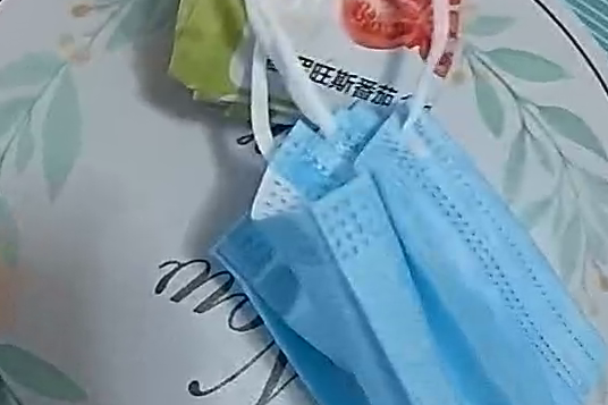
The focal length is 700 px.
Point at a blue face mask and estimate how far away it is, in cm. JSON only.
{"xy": [386, 266], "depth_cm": 12.2}
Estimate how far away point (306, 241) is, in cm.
12.2
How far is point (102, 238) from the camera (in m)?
0.14
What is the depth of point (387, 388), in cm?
12.6
